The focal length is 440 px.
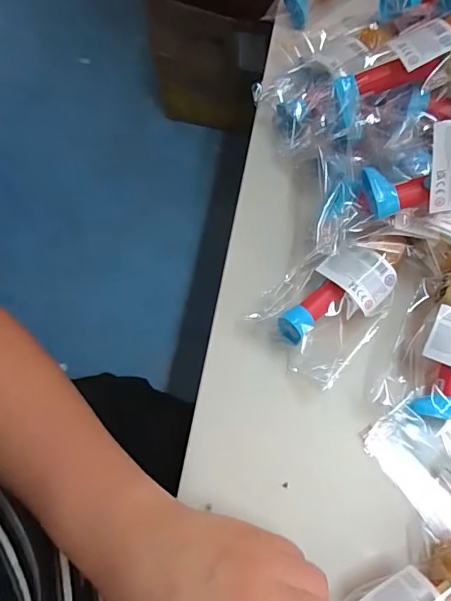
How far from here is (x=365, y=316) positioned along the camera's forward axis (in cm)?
32.3

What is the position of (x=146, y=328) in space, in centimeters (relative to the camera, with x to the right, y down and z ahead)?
(-21.4, 8.5, 136.4)

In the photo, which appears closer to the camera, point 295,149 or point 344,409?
point 344,409

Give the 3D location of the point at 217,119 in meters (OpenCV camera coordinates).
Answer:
(-0.008, -0.566, 1.434)

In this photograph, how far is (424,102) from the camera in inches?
12.93

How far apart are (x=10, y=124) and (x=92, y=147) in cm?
22.0

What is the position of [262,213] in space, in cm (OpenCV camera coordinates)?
(3.8, -7.9, 40.4)

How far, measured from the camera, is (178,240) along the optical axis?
53.89 inches

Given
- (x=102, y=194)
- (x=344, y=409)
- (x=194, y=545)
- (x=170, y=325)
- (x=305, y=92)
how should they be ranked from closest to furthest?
(x=194, y=545), (x=344, y=409), (x=305, y=92), (x=170, y=325), (x=102, y=194)

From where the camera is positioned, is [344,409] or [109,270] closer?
[344,409]

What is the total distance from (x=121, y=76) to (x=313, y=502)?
1.791m

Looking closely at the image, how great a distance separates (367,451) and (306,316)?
0.112m

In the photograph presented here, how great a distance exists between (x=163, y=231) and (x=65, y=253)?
0.337 m

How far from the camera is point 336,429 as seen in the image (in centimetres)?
32.6

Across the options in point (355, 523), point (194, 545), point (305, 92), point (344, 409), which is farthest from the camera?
point (305, 92)

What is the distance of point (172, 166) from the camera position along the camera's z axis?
1.441 metres

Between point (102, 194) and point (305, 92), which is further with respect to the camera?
point (102, 194)

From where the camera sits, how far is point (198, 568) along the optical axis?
0.222 metres

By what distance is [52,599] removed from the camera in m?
0.327

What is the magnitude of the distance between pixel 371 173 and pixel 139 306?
3.797ft

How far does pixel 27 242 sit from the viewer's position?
1503mm

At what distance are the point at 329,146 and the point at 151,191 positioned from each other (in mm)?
1106

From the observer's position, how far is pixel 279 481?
1.035 ft
